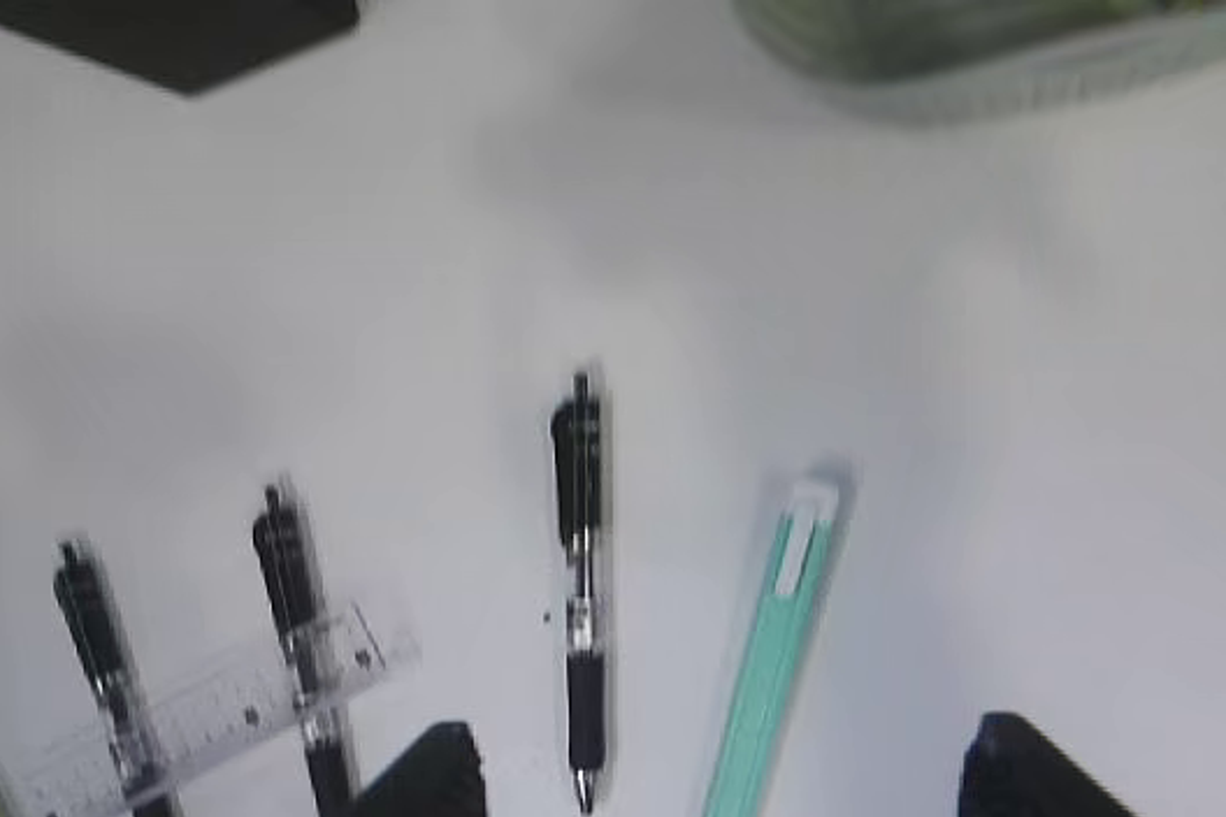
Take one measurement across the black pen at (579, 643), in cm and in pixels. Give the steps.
True span ≈ 14.1 cm
Opposite edges: (575, 377), (582, 813)
Span in pixels = sqrt((582 - 575)^2 + (813 - 377)^2) = 436 px
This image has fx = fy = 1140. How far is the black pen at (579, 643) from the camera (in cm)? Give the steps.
Depth = focal length * true span / span in pixels = 1140 * 14.1 / 436 = 36.9 cm
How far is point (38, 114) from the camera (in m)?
0.42
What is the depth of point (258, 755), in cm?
41.1
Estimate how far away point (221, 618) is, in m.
0.41
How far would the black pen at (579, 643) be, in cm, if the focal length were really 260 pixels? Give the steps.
Depth = focal length * true span / span in pixels = 260 * 14.1 / 436 = 8.4 cm
